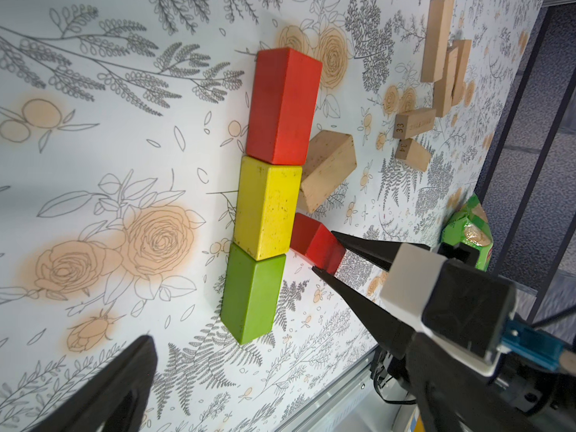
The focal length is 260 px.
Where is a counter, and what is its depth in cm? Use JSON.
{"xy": [65, 170], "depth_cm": 11.5}
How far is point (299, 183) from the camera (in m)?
0.17
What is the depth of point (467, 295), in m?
0.12
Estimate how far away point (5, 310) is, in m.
0.12
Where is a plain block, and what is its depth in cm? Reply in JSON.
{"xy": [329, 170], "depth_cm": 19.1}
